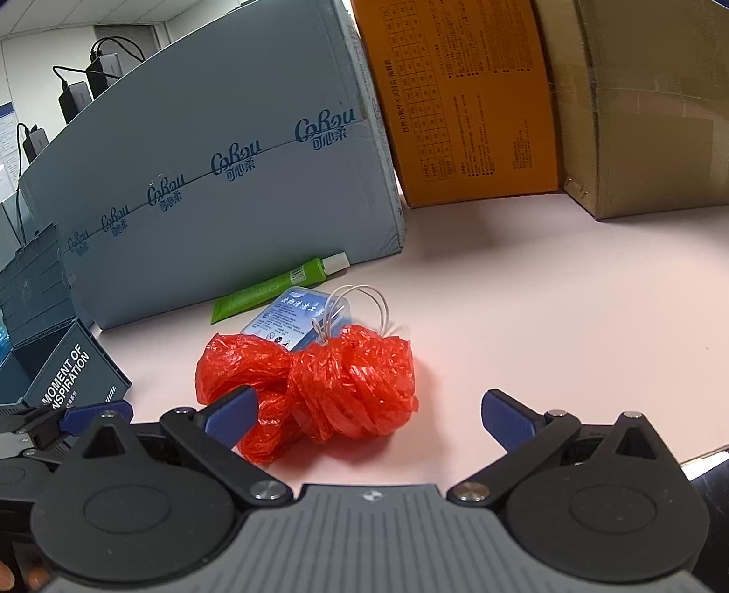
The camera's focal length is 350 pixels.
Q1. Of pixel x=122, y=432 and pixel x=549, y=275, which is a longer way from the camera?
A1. pixel x=549, y=275

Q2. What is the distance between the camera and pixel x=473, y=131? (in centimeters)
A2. 36.3

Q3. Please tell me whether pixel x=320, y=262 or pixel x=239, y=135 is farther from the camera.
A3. pixel x=320, y=262

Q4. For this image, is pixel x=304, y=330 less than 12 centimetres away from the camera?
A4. No

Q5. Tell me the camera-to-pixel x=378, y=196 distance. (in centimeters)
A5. 31.5

